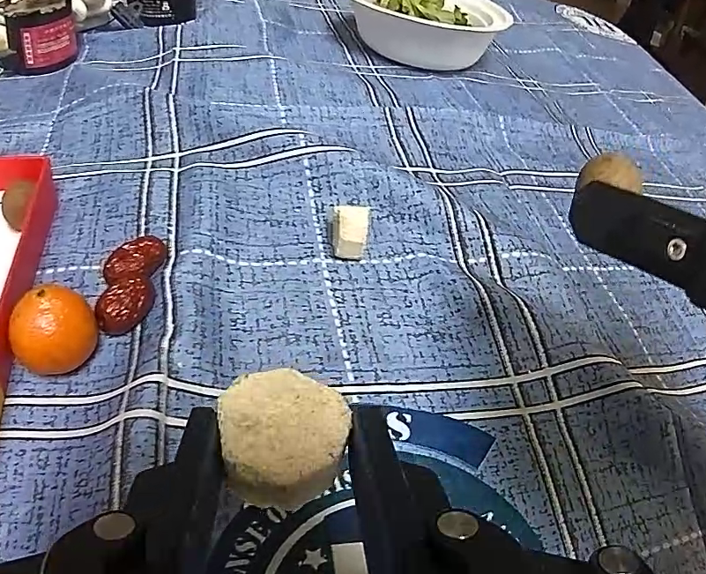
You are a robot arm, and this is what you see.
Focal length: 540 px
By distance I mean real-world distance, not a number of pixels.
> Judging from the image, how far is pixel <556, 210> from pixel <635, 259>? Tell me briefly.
Somewhere around 19.8 cm.
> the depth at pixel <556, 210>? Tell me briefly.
Somewhere near 31.5 cm.
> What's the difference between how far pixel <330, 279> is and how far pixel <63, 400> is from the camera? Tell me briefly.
About 6.5 cm further away.
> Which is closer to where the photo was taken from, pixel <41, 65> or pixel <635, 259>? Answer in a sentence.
The nearer one is pixel <635, 259>.
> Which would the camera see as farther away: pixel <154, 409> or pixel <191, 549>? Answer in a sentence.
Pixel <154, 409> is further away.
